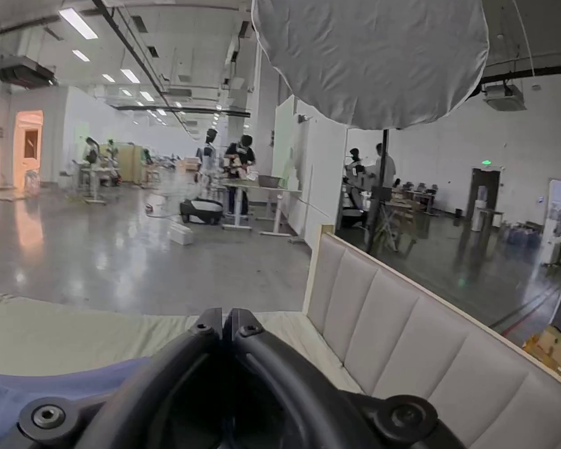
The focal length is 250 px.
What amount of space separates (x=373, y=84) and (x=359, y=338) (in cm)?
80.8

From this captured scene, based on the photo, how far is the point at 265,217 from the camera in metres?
4.034

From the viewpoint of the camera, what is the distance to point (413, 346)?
0.445 m

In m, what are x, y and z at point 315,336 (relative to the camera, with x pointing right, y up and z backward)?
(0.124, -0.360, -0.781)

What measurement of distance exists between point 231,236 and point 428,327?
2.792 meters

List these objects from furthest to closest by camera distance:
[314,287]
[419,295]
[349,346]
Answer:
[314,287]
[349,346]
[419,295]

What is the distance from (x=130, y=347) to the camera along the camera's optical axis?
25.24 inches

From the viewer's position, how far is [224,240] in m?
2.949

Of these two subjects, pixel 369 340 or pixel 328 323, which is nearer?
pixel 369 340

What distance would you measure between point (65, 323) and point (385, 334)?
97.8 centimetres

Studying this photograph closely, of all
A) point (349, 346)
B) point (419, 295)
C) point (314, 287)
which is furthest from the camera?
point (314, 287)

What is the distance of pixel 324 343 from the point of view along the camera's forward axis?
28.89 inches

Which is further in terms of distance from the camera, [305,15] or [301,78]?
[301,78]

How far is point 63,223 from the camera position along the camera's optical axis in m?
2.596

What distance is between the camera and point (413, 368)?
43.4 centimetres

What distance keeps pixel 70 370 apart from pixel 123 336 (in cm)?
22.2

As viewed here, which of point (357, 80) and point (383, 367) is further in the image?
point (357, 80)

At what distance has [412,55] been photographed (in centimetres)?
65.5

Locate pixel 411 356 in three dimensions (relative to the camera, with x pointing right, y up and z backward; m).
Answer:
(0.279, -0.267, -0.443)

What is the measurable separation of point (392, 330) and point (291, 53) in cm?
91.5

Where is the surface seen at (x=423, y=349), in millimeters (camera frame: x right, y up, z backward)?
(290, -244, -421)

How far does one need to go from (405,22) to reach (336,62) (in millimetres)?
293

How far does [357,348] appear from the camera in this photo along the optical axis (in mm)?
594
